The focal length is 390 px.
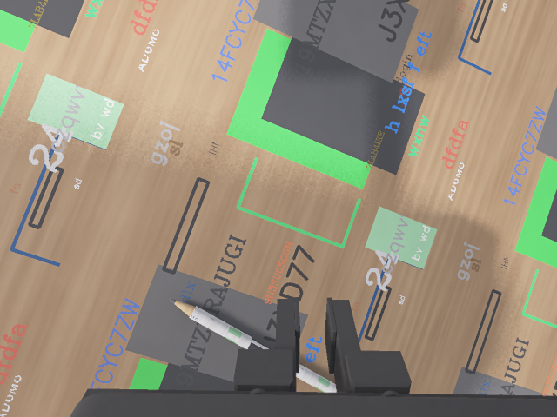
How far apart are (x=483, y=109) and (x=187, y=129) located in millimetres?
191

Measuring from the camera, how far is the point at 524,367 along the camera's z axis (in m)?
0.26

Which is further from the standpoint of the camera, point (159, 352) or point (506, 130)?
point (506, 130)

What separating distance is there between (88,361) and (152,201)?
96mm

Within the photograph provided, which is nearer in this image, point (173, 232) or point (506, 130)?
point (173, 232)

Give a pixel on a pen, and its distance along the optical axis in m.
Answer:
[248, 342], 0.225 m

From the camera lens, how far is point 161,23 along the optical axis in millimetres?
222

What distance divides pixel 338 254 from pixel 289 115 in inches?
3.55

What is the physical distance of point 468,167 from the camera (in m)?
0.26

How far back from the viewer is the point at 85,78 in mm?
215

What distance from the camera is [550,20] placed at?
0.27 m

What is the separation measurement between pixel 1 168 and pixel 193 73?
0.379ft

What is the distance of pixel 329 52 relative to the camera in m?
0.24

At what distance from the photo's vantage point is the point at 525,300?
0.26m

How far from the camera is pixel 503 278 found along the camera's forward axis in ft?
0.86

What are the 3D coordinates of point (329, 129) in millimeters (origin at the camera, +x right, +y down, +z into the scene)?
(31, -49, 239)

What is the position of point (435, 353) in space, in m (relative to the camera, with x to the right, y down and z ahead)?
(0.102, 0.094, 0.253)
